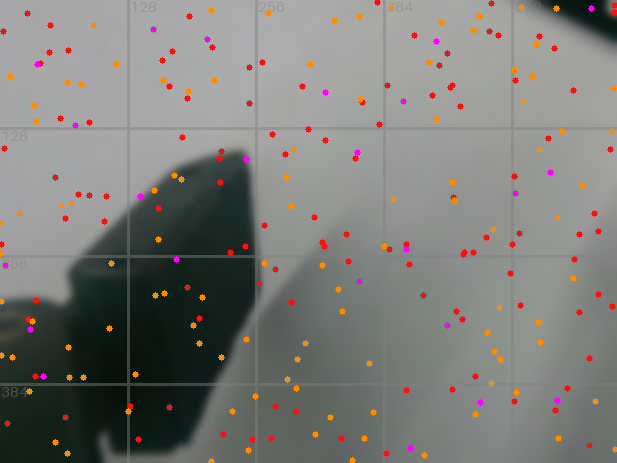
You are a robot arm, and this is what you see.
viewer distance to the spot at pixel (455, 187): 11.4 centimetres.
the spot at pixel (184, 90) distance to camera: 13.7 centimetres.
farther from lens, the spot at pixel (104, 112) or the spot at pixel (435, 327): The spot at pixel (104, 112).
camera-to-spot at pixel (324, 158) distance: 12.3 centimetres.
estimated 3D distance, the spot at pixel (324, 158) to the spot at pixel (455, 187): 2.6 centimetres.
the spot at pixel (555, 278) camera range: 10.3 centimetres.
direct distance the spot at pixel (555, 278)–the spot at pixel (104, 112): 9.7 centimetres.
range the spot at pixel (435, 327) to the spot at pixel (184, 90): 7.4 centimetres.
